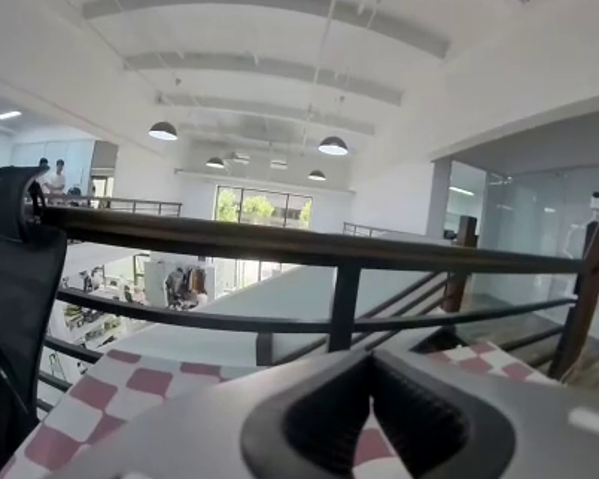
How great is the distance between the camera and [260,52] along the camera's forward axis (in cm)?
321.7

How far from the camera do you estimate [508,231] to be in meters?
2.95

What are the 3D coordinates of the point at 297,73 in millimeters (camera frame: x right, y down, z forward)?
(-182, -2839, 3453)

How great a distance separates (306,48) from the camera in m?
2.95

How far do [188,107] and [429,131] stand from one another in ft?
16.38

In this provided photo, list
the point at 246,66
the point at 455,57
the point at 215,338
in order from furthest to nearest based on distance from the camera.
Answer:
the point at 246,66 > the point at 455,57 > the point at 215,338

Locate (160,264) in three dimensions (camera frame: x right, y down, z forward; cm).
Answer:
(-324.0, 54.8, 513.6)

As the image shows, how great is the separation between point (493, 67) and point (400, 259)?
2652mm

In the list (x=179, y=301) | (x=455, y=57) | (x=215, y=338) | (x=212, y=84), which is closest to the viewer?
(x=215, y=338)

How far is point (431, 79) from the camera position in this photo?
2656mm

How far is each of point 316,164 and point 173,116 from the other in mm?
3659

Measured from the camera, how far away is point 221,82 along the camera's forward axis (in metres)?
3.95

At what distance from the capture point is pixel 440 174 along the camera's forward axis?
3.01m

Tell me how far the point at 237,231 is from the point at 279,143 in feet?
17.98

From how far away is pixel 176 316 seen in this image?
527mm

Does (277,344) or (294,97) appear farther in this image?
(294,97)

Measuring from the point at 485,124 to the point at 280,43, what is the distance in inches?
124.69

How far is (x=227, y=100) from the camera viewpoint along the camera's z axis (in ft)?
14.95

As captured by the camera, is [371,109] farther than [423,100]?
Yes

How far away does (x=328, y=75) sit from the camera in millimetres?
3464

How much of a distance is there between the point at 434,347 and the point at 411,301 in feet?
2.02

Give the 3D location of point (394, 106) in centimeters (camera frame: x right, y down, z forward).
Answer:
(167.7, -260.0, 367.9)
